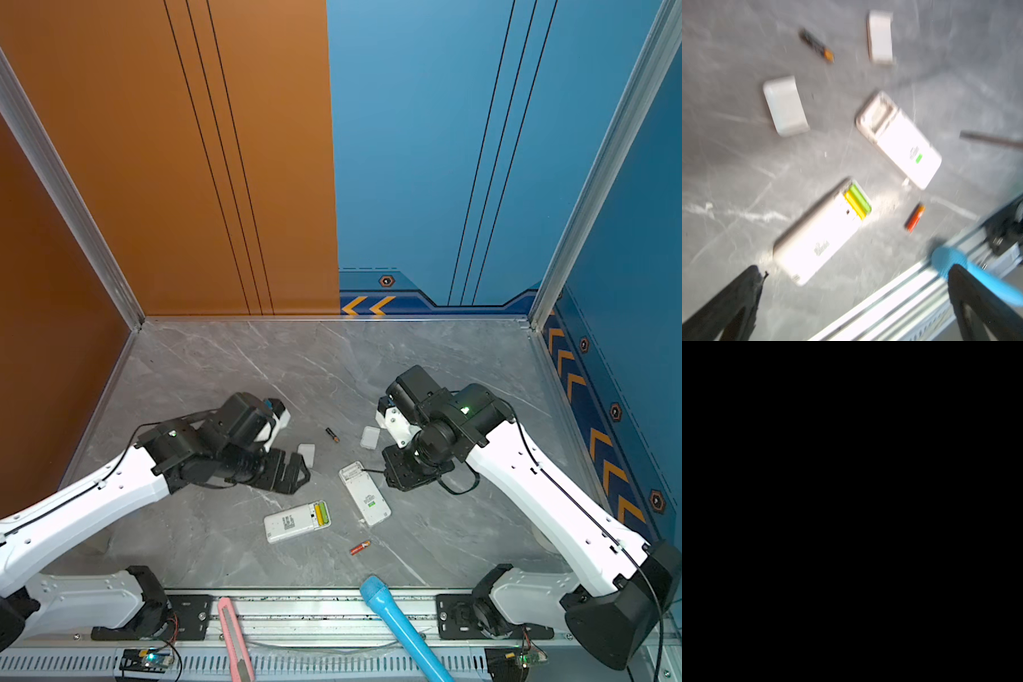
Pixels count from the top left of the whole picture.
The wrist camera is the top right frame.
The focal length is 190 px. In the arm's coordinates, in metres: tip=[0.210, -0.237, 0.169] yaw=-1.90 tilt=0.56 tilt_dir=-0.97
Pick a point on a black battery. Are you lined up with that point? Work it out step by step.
Black battery: at (817, 46)
Where the gripper would land: (809, 207)
Offset right in the picture ≈ 0.011 m
Offset up in the picture ≈ 0.182 m
Picture right, in the arm's axes = (cos(yaw), sin(yaw)) = (cos(-1.90), sin(-1.90)) = (-0.323, -0.946)
Picture up, in the arm's axes = (-sin(yaw), cos(yaw)) = (0.946, -0.323)
Move = offset right * picture right + offset up * picture up = 0.011 * (-0.323, -0.946) + 0.182 * (0.946, -0.323) = (0.169, -0.069) m
Goal = tip + move = (0.210, -0.237) + (0.169, -0.069) = (0.379, -0.306) m
Distance to move = sqrt(0.169^2 + (-0.069)^2) = 0.183 m
Lined up (within 0.02 m)? 0.183 >= 0.02, so no
